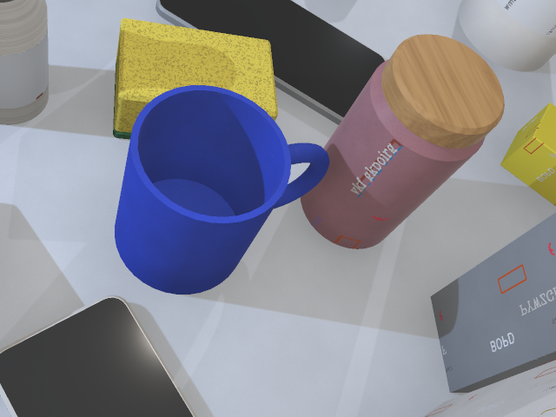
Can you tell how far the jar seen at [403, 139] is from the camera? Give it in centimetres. 27.5 centimetres
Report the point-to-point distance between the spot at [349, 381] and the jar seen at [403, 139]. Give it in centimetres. 13.5 centimetres
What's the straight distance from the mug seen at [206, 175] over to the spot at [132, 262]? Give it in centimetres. 6.6 centimetres
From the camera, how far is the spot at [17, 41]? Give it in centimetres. 28.5 centimetres
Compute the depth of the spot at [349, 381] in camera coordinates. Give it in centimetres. 32.6 centimetres
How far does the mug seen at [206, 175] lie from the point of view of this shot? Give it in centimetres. 34.3 centimetres
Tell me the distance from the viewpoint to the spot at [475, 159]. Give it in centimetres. 43.5 centimetres
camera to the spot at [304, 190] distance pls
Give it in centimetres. 33.2 centimetres
